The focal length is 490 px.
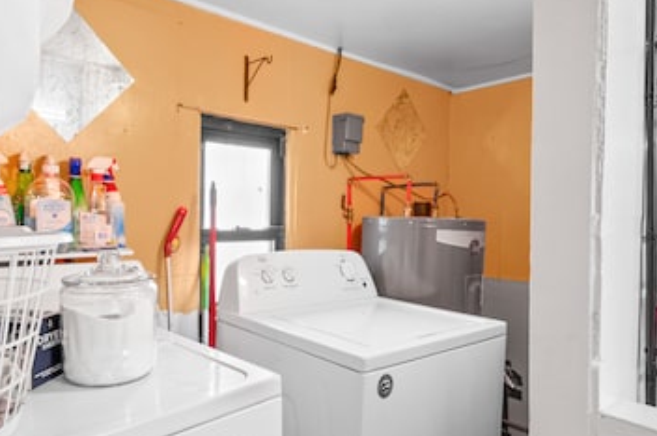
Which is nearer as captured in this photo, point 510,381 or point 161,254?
point 161,254

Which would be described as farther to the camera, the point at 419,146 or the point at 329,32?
the point at 419,146

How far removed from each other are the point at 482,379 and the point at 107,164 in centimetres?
178

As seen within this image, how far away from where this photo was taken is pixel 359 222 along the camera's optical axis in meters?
3.26

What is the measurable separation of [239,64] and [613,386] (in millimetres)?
2232

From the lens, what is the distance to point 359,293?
2473 mm

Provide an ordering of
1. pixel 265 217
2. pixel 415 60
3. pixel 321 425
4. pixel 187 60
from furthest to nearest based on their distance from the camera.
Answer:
1. pixel 415 60
2. pixel 265 217
3. pixel 187 60
4. pixel 321 425

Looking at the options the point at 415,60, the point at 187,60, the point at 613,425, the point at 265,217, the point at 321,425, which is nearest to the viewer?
the point at 613,425

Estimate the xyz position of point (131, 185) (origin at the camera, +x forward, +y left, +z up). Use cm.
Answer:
(221, 93, 15)

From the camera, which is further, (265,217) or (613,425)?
(265,217)

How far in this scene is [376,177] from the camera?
3.31m

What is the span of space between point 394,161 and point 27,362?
296 centimetres

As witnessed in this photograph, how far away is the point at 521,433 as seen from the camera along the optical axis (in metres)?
3.23

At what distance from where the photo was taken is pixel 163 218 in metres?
2.32

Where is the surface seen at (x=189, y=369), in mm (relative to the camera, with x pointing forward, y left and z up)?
(1150, 344, -371)

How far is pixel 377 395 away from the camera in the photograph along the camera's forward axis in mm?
1550

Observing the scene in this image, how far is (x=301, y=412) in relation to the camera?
170 centimetres

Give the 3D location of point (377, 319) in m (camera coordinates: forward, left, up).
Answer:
(2.10, -0.19, -0.43)

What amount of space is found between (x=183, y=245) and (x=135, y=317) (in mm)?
1358

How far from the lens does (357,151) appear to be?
3212mm

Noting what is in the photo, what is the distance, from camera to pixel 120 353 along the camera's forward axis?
103 cm

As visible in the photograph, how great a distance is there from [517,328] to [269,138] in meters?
2.08

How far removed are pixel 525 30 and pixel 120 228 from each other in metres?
2.43
